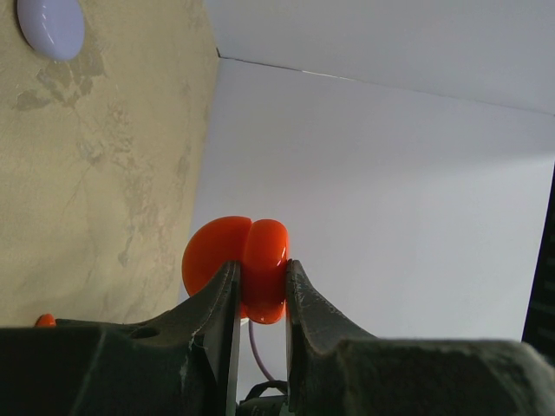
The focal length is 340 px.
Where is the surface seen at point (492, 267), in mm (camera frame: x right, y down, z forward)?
(553, 148, 875)

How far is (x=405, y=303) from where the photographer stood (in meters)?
0.850

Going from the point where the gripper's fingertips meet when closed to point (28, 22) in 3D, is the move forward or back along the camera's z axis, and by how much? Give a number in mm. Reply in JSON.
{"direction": "forward", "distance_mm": 58}

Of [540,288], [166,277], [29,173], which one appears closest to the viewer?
[29,173]

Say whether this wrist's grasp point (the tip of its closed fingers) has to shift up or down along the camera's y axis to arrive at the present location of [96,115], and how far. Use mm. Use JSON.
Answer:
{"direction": "up", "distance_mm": 115}

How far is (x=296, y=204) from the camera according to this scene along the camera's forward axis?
0.836m

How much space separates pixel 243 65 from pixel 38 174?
27.45 inches

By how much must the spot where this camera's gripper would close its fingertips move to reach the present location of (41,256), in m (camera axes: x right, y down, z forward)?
(-0.185, 0.011, 0.120)

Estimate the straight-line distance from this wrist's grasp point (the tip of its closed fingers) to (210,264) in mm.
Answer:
27

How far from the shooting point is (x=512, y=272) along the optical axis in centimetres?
87.9

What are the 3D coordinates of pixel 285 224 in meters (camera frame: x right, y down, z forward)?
(0.009, 0.032, 0.832)

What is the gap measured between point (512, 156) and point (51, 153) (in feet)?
3.341

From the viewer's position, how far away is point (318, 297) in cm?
9.8

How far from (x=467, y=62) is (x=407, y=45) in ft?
0.482

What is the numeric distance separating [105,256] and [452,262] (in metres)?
0.807

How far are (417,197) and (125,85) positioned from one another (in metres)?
0.729

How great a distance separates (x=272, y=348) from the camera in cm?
81.1

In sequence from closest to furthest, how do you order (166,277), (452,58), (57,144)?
1. (57,144)
2. (166,277)
3. (452,58)

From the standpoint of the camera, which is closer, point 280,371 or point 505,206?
point 280,371

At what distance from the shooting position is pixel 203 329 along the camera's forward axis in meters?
0.074

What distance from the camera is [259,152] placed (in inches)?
32.97

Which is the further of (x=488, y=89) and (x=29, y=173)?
(x=488, y=89)

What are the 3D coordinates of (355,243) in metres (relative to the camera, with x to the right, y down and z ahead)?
(0.183, 0.082, 0.844)

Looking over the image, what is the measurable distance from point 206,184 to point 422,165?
552 mm

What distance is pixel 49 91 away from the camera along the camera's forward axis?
0.815ft

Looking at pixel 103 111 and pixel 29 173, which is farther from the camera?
pixel 103 111

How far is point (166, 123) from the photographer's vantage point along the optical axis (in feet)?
1.693
